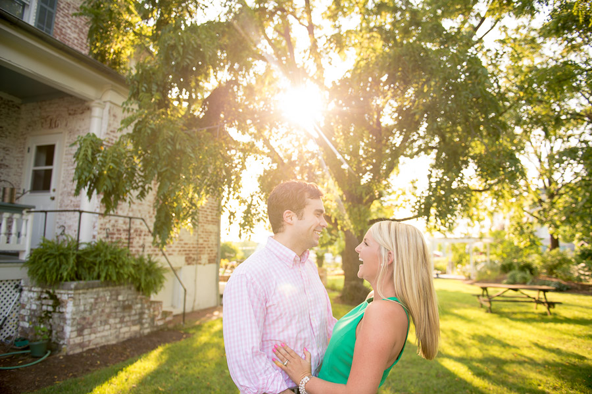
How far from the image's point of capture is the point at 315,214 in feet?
7.72

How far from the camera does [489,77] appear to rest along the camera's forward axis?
6.90 metres

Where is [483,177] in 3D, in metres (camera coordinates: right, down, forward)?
(3.96, -0.40, 7.77)

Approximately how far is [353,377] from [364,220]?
7.01 metres

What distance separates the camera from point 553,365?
21.7ft

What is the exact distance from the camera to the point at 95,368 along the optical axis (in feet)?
20.5

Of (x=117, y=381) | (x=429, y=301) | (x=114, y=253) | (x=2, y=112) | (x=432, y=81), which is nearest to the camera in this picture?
(x=429, y=301)

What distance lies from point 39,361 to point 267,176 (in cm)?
521

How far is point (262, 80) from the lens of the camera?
28.5 feet

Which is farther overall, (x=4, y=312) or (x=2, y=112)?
(x=2, y=112)

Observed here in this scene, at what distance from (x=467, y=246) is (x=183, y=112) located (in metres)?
29.7

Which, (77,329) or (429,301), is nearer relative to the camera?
(429,301)

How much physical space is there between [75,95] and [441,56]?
26.6ft

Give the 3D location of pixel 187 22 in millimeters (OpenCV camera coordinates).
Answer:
(-2379, -3833, 8062)

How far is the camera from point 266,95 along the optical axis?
868 centimetres

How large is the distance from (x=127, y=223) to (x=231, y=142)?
3.64 meters

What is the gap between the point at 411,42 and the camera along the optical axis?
7332 millimetres

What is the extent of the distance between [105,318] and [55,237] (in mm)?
2610

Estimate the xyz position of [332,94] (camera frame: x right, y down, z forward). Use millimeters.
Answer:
(881, -2477, 8852)

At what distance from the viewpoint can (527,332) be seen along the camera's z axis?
9.18 meters

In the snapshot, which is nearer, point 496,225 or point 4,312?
point 4,312

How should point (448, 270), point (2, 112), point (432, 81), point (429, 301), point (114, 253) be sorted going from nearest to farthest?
point (429, 301)
point (432, 81)
point (114, 253)
point (2, 112)
point (448, 270)

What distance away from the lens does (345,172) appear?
8.41m
